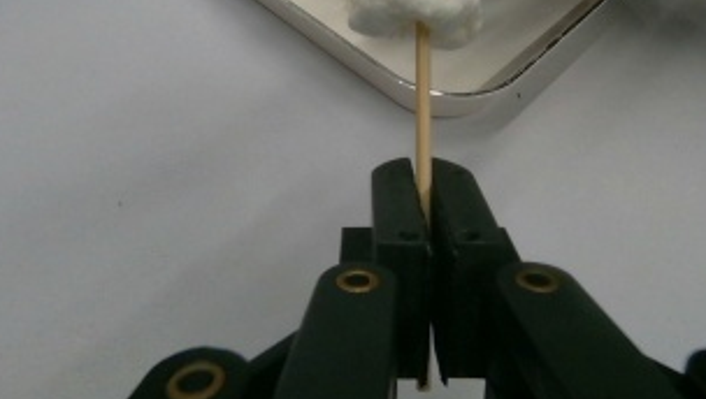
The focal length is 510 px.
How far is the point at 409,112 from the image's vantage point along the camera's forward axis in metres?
0.179

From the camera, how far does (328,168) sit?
16.4 cm

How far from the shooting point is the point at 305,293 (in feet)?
0.465

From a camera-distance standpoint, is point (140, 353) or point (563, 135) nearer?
point (140, 353)

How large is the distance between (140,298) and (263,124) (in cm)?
6.8

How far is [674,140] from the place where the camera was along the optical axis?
0.597ft

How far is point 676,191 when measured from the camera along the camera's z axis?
0.556ft

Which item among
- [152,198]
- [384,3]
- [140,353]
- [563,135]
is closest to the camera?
[384,3]

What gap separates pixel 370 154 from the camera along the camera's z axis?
0.553 ft

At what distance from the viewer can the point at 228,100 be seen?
0.176 m

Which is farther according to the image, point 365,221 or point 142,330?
point 365,221

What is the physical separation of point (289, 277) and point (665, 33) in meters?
0.197

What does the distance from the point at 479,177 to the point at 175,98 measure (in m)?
0.108

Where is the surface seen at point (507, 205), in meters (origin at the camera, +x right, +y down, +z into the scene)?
(0.050, 0.002, 0.162)

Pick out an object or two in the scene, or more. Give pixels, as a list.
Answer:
- thin wooden stick (421,126)

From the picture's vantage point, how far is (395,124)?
0.176 m

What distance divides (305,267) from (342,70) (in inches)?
3.18

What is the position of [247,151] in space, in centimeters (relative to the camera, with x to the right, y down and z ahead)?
(-3.5, -1.6, 16.5)
